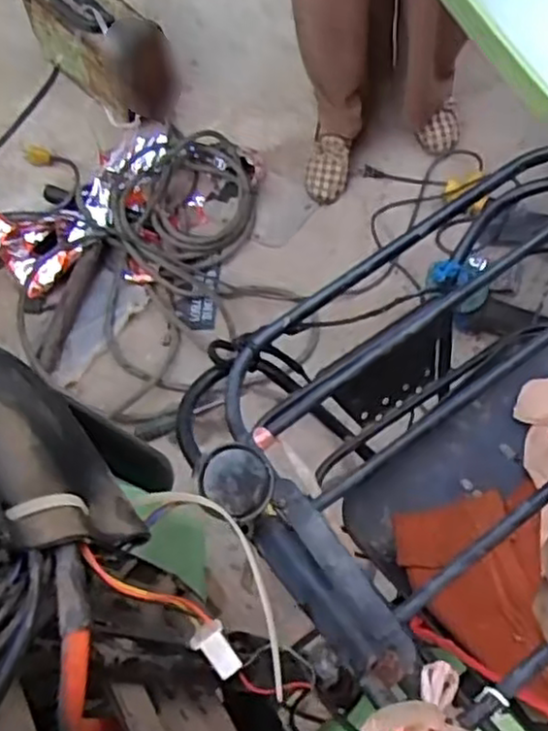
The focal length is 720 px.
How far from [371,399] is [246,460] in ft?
0.678

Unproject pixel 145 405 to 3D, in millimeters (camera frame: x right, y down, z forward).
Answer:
(-215, 66, 1207)

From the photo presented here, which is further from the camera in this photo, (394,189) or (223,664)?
(394,189)

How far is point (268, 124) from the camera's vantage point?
149.0 centimetres

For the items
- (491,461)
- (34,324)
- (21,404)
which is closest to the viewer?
(21,404)

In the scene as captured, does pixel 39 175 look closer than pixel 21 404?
No

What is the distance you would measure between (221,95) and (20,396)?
133.1 centimetres

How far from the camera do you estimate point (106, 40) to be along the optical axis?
4.245ft

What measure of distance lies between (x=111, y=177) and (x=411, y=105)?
0.646 meters

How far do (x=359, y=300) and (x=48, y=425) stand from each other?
1045 mm

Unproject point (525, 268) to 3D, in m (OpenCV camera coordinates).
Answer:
(0.451, -0.174, 1.289)

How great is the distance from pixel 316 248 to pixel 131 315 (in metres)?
0.371

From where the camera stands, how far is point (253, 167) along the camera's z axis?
1448mm

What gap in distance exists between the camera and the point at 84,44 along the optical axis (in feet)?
4.357

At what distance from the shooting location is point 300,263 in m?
1.364

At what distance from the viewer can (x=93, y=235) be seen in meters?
1.325

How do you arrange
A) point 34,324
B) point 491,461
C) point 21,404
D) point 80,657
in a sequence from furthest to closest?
point 34,324 > point 491,461 > point 21,404 > point 80,657

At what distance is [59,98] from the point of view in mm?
1493

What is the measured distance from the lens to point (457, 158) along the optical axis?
4.784ft

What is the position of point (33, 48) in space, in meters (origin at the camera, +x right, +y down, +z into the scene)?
(-0.509, -0.672, 1.550)

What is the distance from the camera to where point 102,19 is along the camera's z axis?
1.293 meters

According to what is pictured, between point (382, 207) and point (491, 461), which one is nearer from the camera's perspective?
point (491, 461)

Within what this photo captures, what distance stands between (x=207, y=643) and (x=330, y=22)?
1235 millimetres
